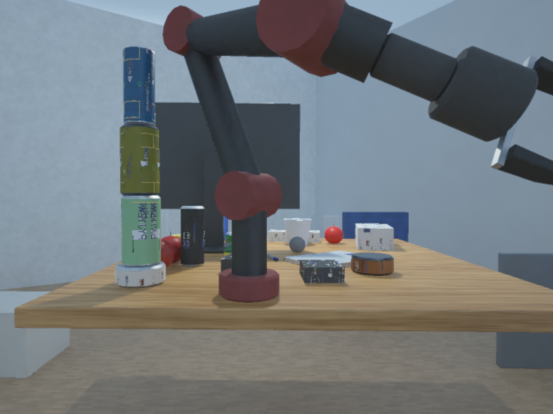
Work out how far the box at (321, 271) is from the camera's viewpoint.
About 64.1 cm
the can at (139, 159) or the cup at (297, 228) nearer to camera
The can
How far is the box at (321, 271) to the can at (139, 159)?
About 37.2 cm
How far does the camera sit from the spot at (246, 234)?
About 53.4 cm
